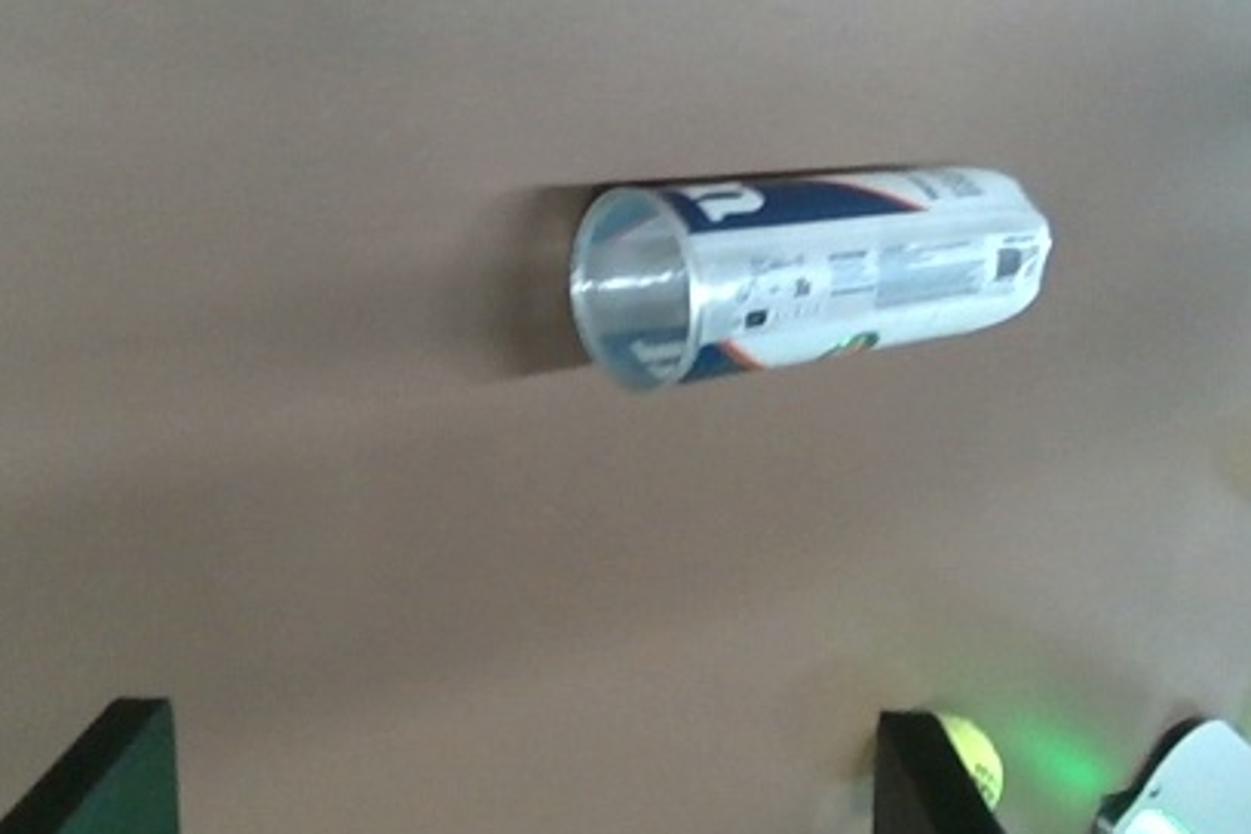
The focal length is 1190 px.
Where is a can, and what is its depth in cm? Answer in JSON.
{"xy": [807, 274], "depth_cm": 43.6}
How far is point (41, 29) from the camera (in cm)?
33.1
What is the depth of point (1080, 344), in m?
0.688
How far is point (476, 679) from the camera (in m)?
0.501
